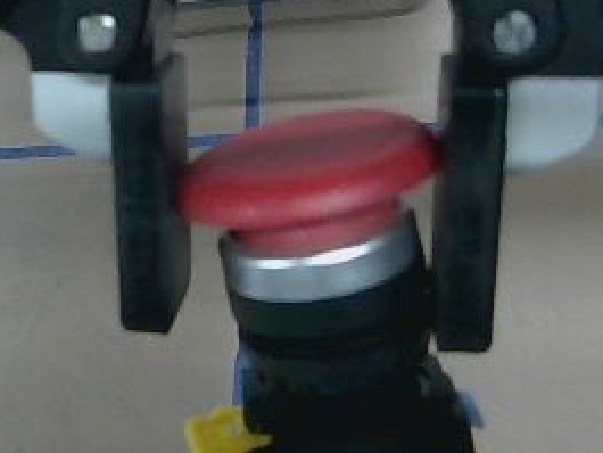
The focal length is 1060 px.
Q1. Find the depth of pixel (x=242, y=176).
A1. ~17.2 cm.

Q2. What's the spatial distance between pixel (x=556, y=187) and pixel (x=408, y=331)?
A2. ~49.3 cm.

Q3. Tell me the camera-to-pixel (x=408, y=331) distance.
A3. ~17.6 cm.

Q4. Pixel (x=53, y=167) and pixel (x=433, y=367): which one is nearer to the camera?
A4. Pixel (x=433, y=367).

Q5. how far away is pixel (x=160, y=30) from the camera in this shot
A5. ~16.7 cm.

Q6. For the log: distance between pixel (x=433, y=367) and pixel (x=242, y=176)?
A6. ~4.6 cm.

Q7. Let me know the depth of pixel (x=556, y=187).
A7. ~64.9 cm.

